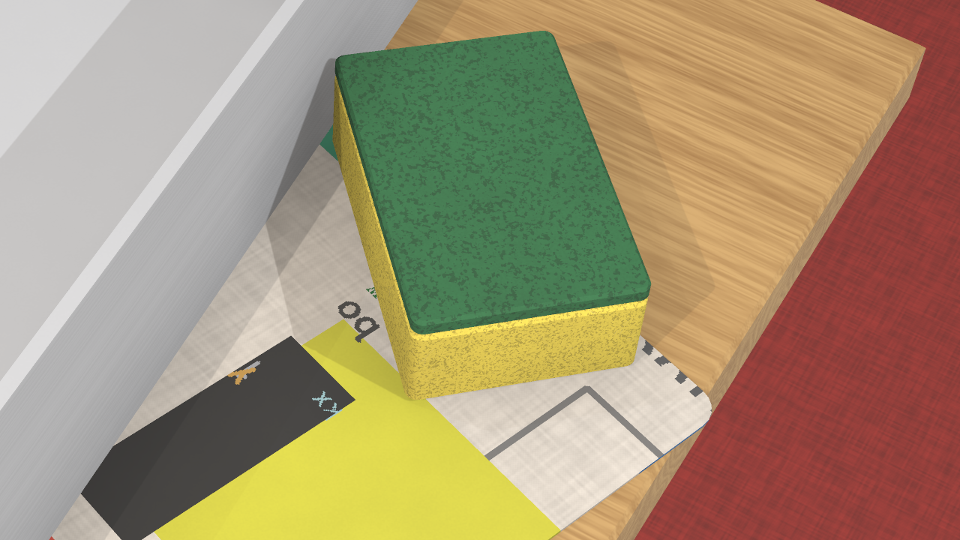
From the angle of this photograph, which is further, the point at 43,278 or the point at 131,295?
the point at 43,278

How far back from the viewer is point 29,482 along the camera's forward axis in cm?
54.0

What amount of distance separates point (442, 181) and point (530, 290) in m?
0.048

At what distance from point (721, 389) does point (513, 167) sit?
3.87 inches

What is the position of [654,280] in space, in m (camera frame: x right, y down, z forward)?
(0.055, 0.003, 0.648)

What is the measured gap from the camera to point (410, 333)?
23.10 inches

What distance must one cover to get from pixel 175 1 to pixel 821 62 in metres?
0.226

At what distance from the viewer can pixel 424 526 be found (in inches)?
22.90

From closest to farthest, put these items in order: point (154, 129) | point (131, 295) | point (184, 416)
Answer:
point (131, 295) → point (184, 416) → point (154, 129)

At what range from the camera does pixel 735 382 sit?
1661 mm

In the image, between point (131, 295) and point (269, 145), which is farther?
point (269, 145)

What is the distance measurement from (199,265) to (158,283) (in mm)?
29

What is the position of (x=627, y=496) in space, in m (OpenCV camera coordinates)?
(0.043, 0.066, 0.595)

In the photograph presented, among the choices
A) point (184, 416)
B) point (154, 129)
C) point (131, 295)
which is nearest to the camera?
point (131, 295)

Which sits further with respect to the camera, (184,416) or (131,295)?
(184,416)

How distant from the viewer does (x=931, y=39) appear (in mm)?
1941

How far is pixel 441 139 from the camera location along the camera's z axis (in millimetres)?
626

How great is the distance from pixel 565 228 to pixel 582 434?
0.201ft

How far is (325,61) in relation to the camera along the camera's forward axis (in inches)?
25.48

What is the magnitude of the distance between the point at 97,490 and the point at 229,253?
3.43 inches

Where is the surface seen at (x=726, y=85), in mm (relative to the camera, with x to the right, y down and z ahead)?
(85, -63, 707)

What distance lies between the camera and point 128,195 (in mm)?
648

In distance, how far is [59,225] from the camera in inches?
25.13
